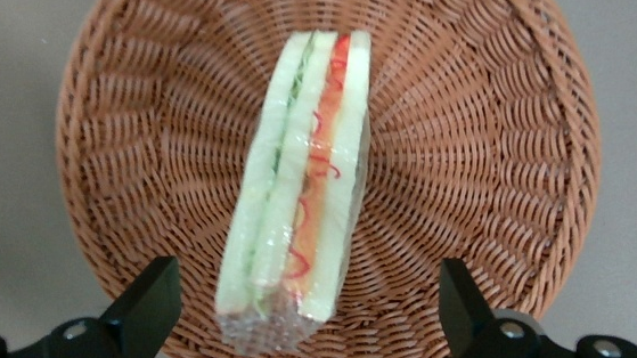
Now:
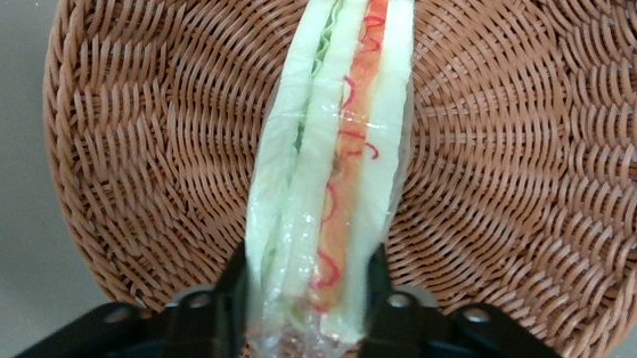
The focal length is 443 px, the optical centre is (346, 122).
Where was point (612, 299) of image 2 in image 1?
[531, 287]
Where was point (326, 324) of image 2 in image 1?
[302, 306]
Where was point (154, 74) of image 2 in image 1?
[150, 104]
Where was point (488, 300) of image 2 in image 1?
[437, 293]
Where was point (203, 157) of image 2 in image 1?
[193, 175]
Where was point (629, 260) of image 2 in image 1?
[543, 255]
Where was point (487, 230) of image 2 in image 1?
[435, 234]
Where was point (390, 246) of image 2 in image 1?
[354, 250]
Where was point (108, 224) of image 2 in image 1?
[111, 234]
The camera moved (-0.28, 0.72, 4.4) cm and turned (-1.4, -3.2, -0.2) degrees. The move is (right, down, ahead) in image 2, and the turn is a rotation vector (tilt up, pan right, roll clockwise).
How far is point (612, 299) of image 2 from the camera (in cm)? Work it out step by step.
Match in image 1: (531, 287)
Lens distortion: small
Without the rotation = (531, 287) rotated by (1.4, 3.2, 0.2) degrees = (558, 279)
Parallax in x = 558 − 612 = -54 px
Pixels from centre = 558 − 346 = 212 px
Depth = (focal length × move right − pixels from centre × move ahead) / parallax = (443 × (-0.28) − 212 × 4.4) / (-54) = (-124.04 − 932.8) / (-54) = -1056.84 / (-54) = 19.6 cm
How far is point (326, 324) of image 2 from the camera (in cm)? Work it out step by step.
Match in image 1: (302, 306)
Lens distortion: small
Without the rotation = (302, 306) rotated by (1.4, 3.2, 0.2) degrees = (327, 293)
Parallax in y = 293 − 324 = -31 px
Pixels from centre = 293 − 122 = 171 px
Depth = (focal length × move down − pixels from centre × move ahead) / parallax = (443 × 0.72 − 171 × 4.4) / (-31) = (318.96 − 752.4) / (-31) = -433.44 / (-31) = 14.0 cm
